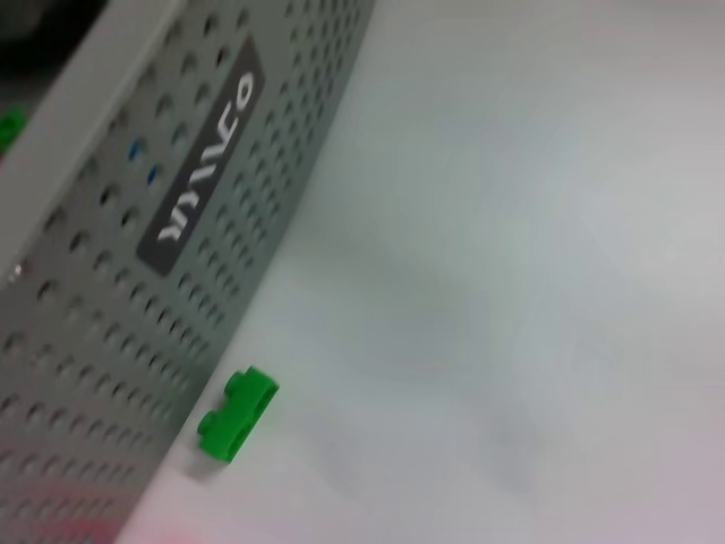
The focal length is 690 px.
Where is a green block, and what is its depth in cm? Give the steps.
Pixel: (250, 390)
Opposite edges: (208, 454), (260, 372)
Size in the image = sqrt((260 - 208)^2 + (454 - 372)^2) = 97 px
Physical size: about 3.1 cm
Distance = focal length * physical size / size in the image = 690 * 3.1 / 97 = 22.1 cm
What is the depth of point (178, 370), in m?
0.200
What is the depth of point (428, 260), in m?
0.259
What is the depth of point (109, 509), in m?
0.201
